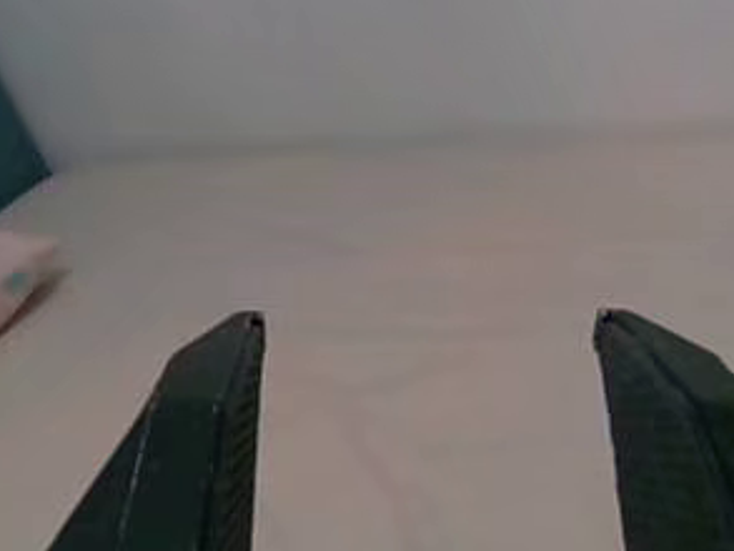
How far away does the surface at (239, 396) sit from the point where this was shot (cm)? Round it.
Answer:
Roughly 9 centimetres.
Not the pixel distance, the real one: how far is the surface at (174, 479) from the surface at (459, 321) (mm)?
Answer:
Roughly 747 millimetres.
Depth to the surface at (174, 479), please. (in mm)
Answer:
Roughly 79 millimetres.
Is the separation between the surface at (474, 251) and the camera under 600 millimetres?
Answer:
Nope.
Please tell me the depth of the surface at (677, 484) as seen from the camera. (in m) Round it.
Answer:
Roughly 0.09 metres.
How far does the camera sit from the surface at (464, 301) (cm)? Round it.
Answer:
Roughly 84 centimetres.
